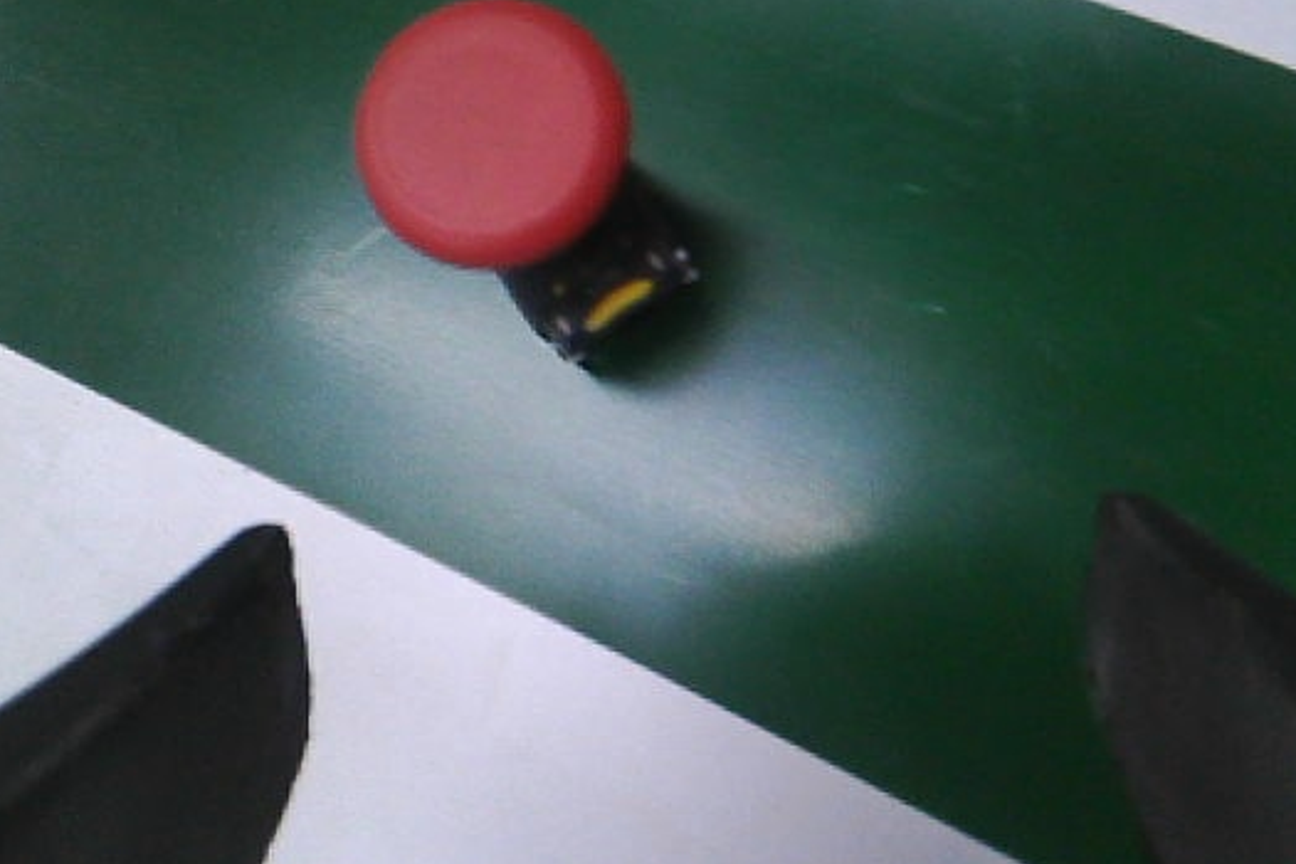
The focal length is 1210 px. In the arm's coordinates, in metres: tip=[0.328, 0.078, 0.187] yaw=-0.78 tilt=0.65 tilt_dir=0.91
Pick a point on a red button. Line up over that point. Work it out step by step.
Red button: pixel (497, 109)
Going straight down, the gripper lands at: (763, 617)
Offset right in the picture ≈ -0.029 m
Offset up in the picture ≈ 0.064 m
Picture right, in the arm's axes = (cos(yaw), sin(yaw)) = (cos(-0.78), sin(-0.78)) = (0.711, -0.703)
Picture up, in the arm's axes = (-sin(yaw), cos(yaw)) = (0.703, 0.711)
Move = offset right * picture right + offset up * picture up = -0.029 * (0.711, -0.703) + 0.064 * (0.703, 0.711) = (0.024, 0.066) m
Goal = tip + move = (0.328, 0.078) + (0.024, 0.066) = (0.352, 0.144) m
Length of the move = sqrt(0.024^2 + 0.066^2) = 0.070 m
Lined up to begin with (within 0.02 m)? 0.070 >= 0.02, so no
